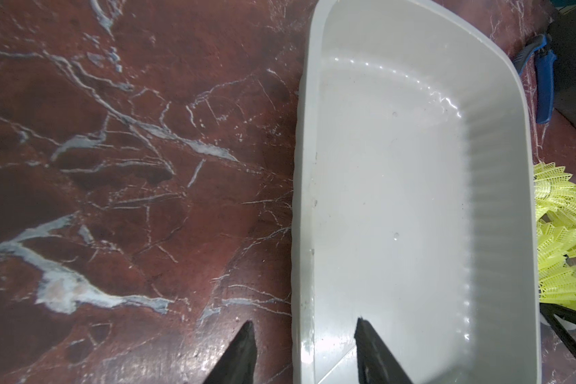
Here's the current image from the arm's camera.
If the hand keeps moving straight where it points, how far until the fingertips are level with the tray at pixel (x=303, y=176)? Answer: 5.7 cm
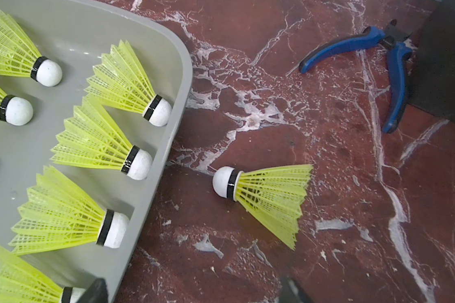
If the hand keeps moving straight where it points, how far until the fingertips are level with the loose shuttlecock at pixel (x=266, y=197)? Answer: 10.7 cm
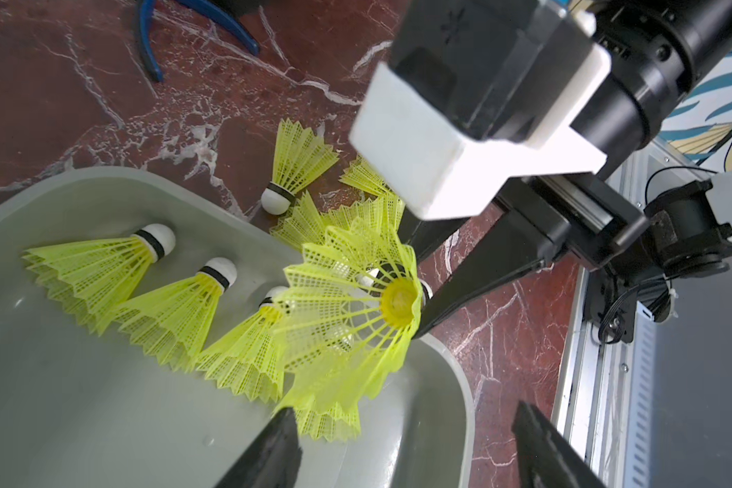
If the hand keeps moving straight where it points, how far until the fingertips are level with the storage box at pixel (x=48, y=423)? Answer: 8.5 cm
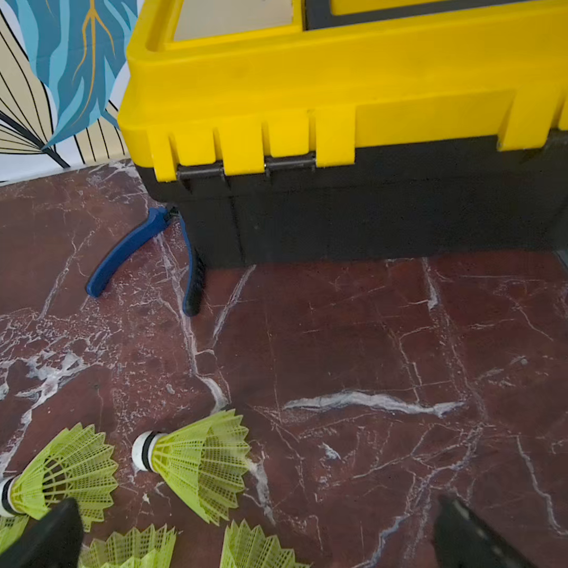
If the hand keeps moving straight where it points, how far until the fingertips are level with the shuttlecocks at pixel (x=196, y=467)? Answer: 8.5 cm
